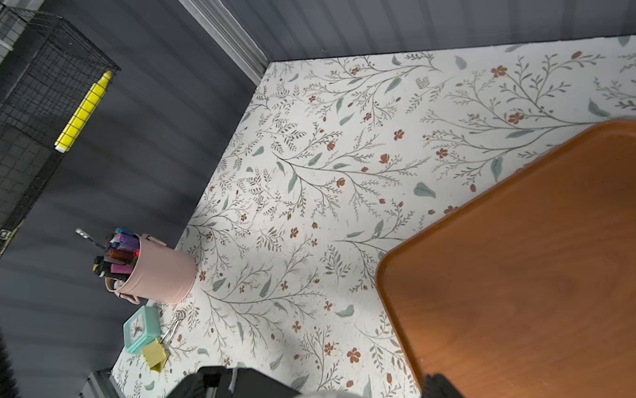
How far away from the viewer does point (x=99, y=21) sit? About 0.552 m.
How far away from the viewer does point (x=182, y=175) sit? About 0.705 m.
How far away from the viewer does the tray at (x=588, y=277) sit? About 0.287 m.
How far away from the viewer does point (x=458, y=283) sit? About 0.344 m.
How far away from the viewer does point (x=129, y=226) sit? About 0.642 m.
